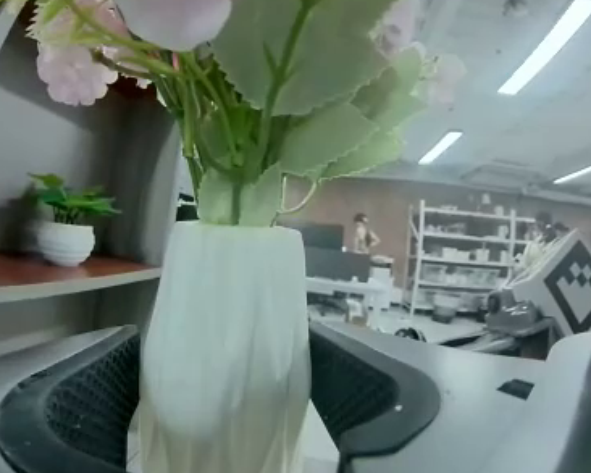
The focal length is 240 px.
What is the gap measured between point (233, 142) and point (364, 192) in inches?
188.19

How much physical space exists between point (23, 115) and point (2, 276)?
19.6 centimetres

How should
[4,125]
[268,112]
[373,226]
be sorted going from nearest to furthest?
[268,112], [4,125], [373,226]

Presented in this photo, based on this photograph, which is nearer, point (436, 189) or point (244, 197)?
point (244, 197)

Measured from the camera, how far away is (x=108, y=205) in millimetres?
213

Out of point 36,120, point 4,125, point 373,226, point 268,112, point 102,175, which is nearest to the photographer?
point 268,112

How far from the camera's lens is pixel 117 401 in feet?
0.192

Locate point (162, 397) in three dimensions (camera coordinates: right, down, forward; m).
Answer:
(-0.038, 0.053, 0.063)

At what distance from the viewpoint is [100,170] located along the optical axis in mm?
273

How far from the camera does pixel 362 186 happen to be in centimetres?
462.0

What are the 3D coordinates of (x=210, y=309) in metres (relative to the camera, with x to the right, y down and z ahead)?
(-0.023, 0.022, 0.067)

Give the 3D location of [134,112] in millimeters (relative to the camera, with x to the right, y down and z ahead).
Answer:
(-248, -202, 300)

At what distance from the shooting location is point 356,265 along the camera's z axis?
2260 mm

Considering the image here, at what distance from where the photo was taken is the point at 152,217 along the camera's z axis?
0.294m

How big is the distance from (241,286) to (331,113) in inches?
2.22

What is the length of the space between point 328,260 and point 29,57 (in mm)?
2275

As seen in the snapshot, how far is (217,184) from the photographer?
0.073 metres

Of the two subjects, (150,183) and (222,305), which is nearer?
(222,305)

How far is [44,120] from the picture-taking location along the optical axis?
166mm

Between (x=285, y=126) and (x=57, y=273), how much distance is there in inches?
8.98

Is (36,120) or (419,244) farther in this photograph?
(419,244)

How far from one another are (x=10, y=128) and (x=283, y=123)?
30.7cm

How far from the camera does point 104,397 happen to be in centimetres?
5.1
